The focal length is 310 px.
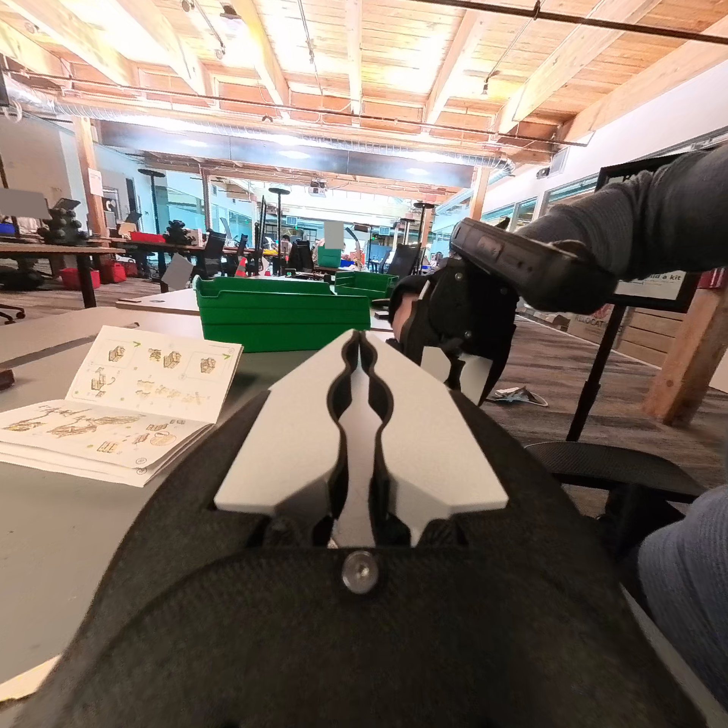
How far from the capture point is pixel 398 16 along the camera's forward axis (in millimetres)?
3353

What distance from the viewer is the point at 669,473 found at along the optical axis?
44.1cm

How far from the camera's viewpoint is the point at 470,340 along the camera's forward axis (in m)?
0.228

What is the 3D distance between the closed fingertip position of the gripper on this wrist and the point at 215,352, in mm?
238

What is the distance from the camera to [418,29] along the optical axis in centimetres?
350.1

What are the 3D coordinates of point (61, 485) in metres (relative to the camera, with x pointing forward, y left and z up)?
(0.211, 0.209, -0.084)

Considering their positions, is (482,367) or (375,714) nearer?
(375,714)

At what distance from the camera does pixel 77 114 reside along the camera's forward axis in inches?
192.09

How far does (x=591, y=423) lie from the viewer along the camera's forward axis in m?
2.003

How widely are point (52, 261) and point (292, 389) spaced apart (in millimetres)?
6330

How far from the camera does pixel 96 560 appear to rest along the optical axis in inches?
6.52

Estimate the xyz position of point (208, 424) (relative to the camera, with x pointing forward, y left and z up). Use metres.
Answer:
(0.292, 0.149, -0.058)

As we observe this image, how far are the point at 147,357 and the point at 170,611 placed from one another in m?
0.349

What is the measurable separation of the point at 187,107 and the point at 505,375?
6287 millimetres

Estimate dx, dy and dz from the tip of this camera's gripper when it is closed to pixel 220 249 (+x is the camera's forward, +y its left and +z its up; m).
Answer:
(4.317, 2.095, 1.663)

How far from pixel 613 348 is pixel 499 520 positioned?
5171 millimetres

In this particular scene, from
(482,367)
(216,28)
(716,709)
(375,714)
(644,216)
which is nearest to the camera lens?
(375,714)

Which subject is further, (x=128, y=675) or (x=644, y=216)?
(x=644, y=216)

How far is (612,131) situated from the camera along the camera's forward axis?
416.1cm

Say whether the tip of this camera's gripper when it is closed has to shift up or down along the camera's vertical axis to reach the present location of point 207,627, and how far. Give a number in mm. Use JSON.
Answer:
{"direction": "down", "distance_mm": 53}

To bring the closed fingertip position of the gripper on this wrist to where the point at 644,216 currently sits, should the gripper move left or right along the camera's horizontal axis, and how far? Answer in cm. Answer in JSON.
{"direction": "right", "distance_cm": 26.2}

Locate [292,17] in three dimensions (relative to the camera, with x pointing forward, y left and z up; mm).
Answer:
(3602, 843, 4089)

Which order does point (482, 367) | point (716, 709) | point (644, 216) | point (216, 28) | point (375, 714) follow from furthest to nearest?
point (216, 28) → point (644, 216) → point (482, 367) → point (716, 709) → point (375, 714)

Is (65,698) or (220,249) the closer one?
(65,698)

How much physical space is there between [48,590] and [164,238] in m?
4.902

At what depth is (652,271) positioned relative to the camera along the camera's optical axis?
1.011 ft

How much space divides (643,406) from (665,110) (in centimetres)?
367.8
